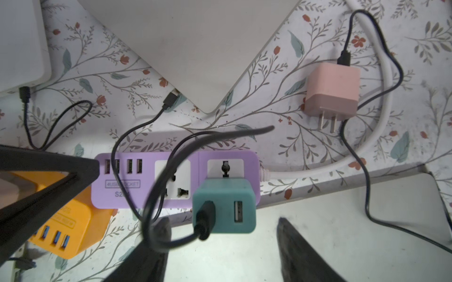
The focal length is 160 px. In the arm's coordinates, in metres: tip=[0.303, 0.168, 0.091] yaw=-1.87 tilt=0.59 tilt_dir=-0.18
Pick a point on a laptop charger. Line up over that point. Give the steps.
Laptop charger: pixel (225, 205)
Going straight down, the gripper lands at: (225, 226)
Gap right in the picture ≈ 0.000 m
Gap up in the picture ≈ 0.013 m
Picture right, in the arm's axes = (cos(yaw), sin(yaw)) = (cos(-1.87), sin(-1.87)) = (-0.295, -0.956)
Picture up, in the arm's axes = (-sin(yaw), cos(yaw)) = (0.956, -0.295)
Move = gap right × picture right + gap up × picture up = 0.000 × (-0.295, -0.956) + 0.013 × (0.956, -0.295) = (0.012, -0.004) m
Target = tip + move = (0.303, 0.168) + (0.012, -0.004) = (0.315, 0.164) m
Length of the move = √(0.012² + (-0.004)²) = 0.013 m
Already lined up (within 0.02 m)? 0.013 < 0.02, so yes
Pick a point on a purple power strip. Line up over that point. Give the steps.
Purple power strip: pixel (107, 197)
Going straight down, the gripper lands at: (225, 226)
Gap right in the picture ≈ -0.115 m
Gap up in the picture ≈ 0.003 m
Picture right, in the arm's axes = (cos(yaw), sin(yaw)) = (cos(-1.87), sin(-1.87)) = (-0.295, -0.956)
Picture up, in the arm's axes = (-sin(yaw), cos(yaw)) = (0.956, -0.295)
Move = gap right × picture right + gap up × picture up = -0.115 × (-0.295, -0.956) + 0.003 × (0.956, -0.295) = (0.037, 0.109) m
Target = tip + move = (0.303, 0.168) + (0.037, 0.109) = (0.340, 0.277) m
Length of the move = √(0.037² + 0.109²) = 0.115 m
Already lined up (within 0.02 m)? 0.115 ≥ 0.02, so no
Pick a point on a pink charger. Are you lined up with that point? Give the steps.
Pink charger: pixel (332, 89)
Going straight down, the gripper lands at: (225, 226)
Gap right in the picture ≈ 0.098 m
Gap up in the picture ≈ 0.102 m
Picture right, in the arm's axes = (cos(yaw), sin(yaw)) = (cos(-1.87), sin(-1.87)) = (-0.295, -0.956)
Picture up, in the arm's axes = (-sin(yaw), cos(yaw)) = (0.956, -0.295)
Move = gap right × picture right + gap up × picture up = 0.098 × (-0.295, -0.956) + 0.102 × (0.956, -0.295) = (0.069, -0.124) m
Target = tip + move = (0.303, 0.168) + (0.069, -0.124) = (0.372, 0.044) m
Length of the move = √(0.069² + (-0.124)²) = 0.142 m
Lined up (within 0.02 m)? 0.142 ≥ 0.02, so no
